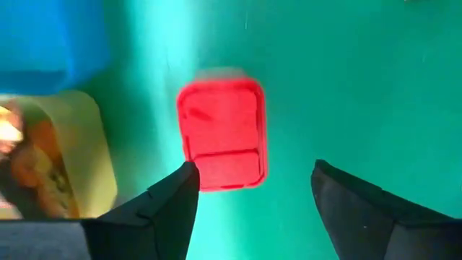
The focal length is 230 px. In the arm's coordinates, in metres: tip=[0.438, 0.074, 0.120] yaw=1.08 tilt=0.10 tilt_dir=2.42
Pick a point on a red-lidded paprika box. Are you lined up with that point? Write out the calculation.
Red-lidded paprika box: pixel (221, 137)
Spot straight below the gripper: (249, 153)
Gap right in the picture ≈ -0.015 m
Gap up in the picture ≈ 0.010 m
Picture right, in the arm's axes = (cos(yaw), sin(yaw)) = (cos(1.08), sin(1.08)) = (0.471, 0.882)
Picture up, in the arm's axes = (-sin(yaw), cos(yaw)) = (-0.882, 0.471)
Move = gap right * picture right + gap up * picture up = -0.015 * (0.471, 0.882) + 0.010 * (-0.882, 0.471) = (-0.016, -0.009) m
New position = tip + move = (0.438, 0.074) + (-0.016, -0.009) = (0.422, 0.065) m
Length of the move = sqrt((-0.016)^2 + (-0.009)^2) = 0.018 m
Lined up (within 0.02 m)? 0.018 < 0.02, so yes
